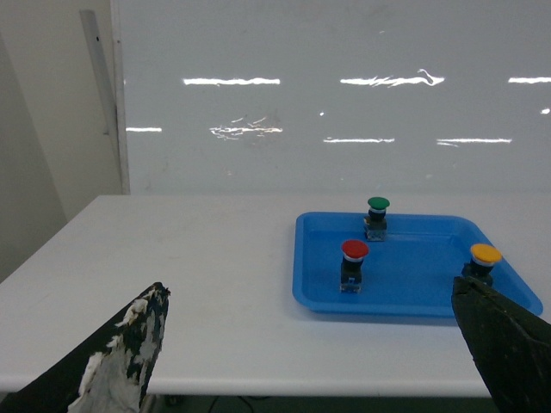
**Question:** Tell which is farther away: point (62, 337) or point (379, 79). Use a full sentence.
**Answer:** Of point (62, 337) and point (379, 79), the camera is farther from point (379, 79).

**Question:** Tell which is farther away: point (178, 357) or point (213, 279). Use a full sentence.
**Answer:** Of point (178, 357) and point (213, 279), the camera is farther from point (213, 279).

**Question:** Tell which is farther away: point (252, 138) or point (363, 355). Use a full sentence.
**Answer:** Of point (252, 138) and point (363, 355), the camera is farther from point (252, 138).

**Question:** i need the depth for point (374, 337)
Measure in centimetres. Use a full sentence.
**Answer:** From the lens, point (374, 337) is about 44.1 cm away.

